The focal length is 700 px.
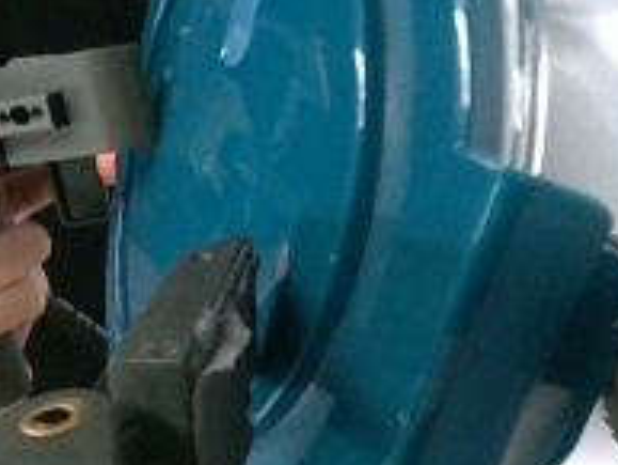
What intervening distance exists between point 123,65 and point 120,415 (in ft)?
0.385

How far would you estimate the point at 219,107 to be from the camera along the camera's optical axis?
0.152 metres

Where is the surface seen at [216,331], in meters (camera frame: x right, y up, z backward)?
(-0.010, -0.011, -0.080)

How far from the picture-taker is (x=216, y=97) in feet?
0.505

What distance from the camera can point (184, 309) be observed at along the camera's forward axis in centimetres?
8.0

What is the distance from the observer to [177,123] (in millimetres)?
174

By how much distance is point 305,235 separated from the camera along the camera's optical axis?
95 mm

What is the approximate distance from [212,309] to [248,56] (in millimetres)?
75

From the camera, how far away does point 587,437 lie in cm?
13.2

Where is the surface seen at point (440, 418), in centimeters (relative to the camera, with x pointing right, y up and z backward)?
(1.4, -2.0, -7.4)

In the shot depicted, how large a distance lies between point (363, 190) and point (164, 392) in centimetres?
3.3

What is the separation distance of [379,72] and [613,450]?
0.289 feet

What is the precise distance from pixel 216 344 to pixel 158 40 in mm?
132

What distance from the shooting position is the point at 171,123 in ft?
0.585

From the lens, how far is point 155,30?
0.191m

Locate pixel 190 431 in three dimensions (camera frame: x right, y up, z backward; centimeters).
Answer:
(-1.2, -2.0, -7.1)

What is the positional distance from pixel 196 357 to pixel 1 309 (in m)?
0.203

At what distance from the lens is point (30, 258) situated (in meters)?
0.260
